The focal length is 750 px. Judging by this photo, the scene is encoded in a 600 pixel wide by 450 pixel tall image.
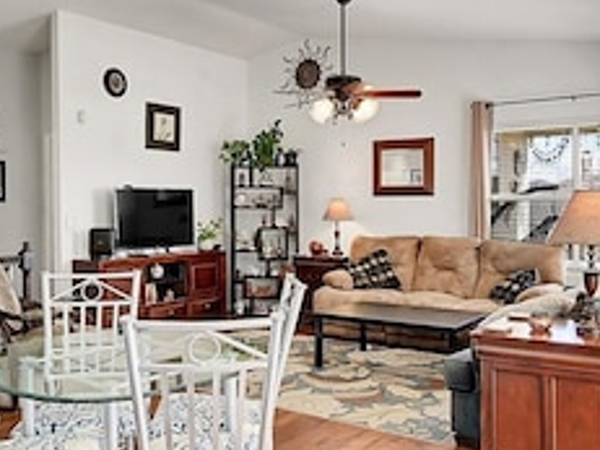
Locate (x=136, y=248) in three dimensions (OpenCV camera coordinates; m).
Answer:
(-1.51, 0.21, 6.91)

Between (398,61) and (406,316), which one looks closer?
(406,316)

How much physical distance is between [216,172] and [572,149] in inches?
143

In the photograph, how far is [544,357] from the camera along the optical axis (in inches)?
118

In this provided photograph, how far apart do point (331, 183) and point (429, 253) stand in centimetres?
151

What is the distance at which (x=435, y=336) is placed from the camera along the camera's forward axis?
6.14 metres

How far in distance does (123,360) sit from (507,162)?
5.43 meters

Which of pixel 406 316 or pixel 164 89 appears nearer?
pixel 406 316

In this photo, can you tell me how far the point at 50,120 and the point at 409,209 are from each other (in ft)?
11.9

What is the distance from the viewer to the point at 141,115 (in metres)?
7.09

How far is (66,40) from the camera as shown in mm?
6314

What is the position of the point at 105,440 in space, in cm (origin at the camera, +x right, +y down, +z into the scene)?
(-64, 71, 247)

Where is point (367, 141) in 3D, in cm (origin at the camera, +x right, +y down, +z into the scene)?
(71, -88, 789)

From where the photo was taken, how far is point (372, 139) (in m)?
7.85

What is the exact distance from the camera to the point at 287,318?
2.23m

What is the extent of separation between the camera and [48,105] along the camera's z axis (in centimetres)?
712

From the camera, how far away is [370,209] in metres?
7.89

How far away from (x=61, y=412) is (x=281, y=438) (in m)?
1.42

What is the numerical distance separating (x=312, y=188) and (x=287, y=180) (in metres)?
0.30

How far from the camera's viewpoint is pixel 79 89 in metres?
6.44
